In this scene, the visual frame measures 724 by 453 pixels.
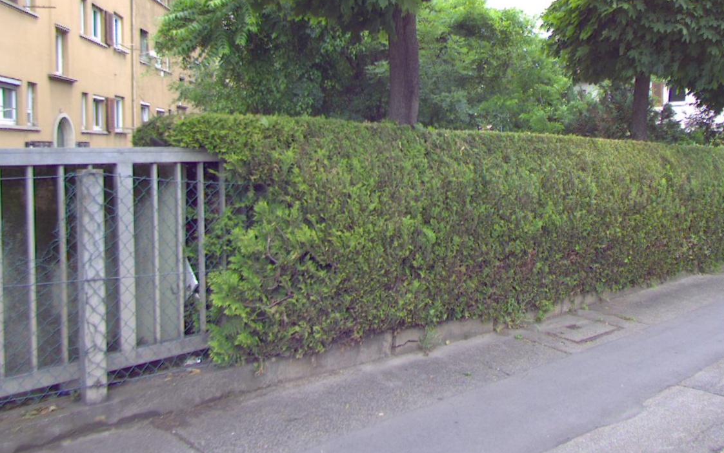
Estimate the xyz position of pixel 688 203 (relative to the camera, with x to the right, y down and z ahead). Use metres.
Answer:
(3.83, -0.26, 7.51)

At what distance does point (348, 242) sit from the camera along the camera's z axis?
4.00 meters

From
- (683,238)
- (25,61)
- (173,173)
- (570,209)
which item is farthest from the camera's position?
(25,61)

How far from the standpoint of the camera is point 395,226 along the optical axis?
14.0 feet

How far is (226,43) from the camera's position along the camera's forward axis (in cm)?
1161

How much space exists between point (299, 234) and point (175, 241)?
70 cm

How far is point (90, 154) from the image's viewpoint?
3162 mm

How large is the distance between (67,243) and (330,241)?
1.45 m

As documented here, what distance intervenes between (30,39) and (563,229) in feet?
51.8

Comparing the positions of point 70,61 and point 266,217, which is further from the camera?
point 70,61

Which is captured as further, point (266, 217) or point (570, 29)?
point (570, 29)

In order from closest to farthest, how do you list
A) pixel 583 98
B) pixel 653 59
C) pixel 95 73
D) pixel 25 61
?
pixel 653 59 < pixel 583 98 < pixel 25 61 < pixel 95 73

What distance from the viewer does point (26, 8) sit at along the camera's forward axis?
16.1 metres

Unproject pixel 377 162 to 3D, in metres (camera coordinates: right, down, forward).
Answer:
(0.10, -0.40, 4.15)

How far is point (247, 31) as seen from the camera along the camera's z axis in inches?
502

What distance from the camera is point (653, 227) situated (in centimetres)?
691

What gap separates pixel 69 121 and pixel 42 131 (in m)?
1.68

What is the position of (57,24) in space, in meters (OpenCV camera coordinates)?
(-8.71, -5.53, 17.92)

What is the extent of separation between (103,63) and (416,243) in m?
20.6

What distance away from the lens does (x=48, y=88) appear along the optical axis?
694 inches

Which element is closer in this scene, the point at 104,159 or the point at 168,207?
the point at 104,159

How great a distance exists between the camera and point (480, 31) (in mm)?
12378

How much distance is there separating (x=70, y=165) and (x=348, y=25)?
7.74ft
